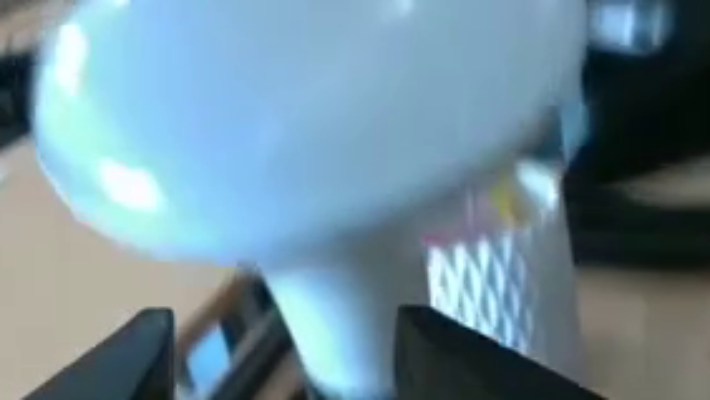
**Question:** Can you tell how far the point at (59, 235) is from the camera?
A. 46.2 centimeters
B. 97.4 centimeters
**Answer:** B.

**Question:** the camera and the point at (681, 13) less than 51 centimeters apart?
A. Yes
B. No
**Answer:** A.

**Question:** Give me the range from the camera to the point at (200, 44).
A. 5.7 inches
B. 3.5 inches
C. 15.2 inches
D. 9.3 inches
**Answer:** A.

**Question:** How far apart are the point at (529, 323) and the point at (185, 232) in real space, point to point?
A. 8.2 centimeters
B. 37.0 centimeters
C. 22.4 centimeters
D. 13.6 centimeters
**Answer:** B.

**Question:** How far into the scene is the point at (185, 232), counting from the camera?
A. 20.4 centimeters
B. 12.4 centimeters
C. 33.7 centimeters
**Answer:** B.

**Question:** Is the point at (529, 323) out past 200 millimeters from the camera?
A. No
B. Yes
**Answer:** B.

